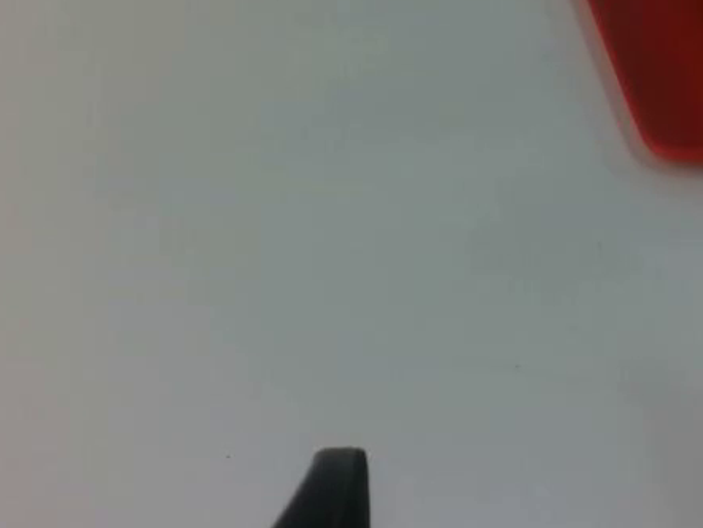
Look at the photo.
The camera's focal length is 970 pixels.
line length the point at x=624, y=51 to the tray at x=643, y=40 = 21 millimetres.
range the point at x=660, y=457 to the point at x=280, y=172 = 253 millimetres.
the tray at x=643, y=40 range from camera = 581 millimetres.
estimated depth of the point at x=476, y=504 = 412 millimetres.
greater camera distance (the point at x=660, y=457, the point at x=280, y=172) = The point at x=280, y=172.
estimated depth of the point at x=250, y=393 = 458 millimetres.
